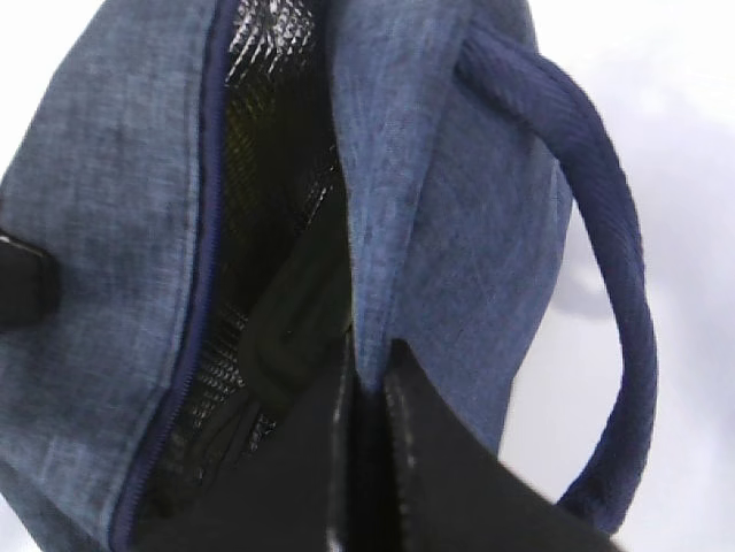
Q1. Where along the depth axis is the point at column 33, row 303, counting from the camera in inches? Number only.
A1. 4.9

Q2. distance from the point at column 618, row 82 to the point at column 594, row 327 in inches? Number only.
A2. 6.1

Q3. quick q: the point at column 618, row 82 farther from cam than the point at column 37, row 92?
A3. No.

Q4. Has the point at column 347, row 400 got more than 2 inches of space between it and the camera?
A4. Yes.

Q5. The point at column 651, row 459: more than 20 inches from the lens or not?
A5. No.

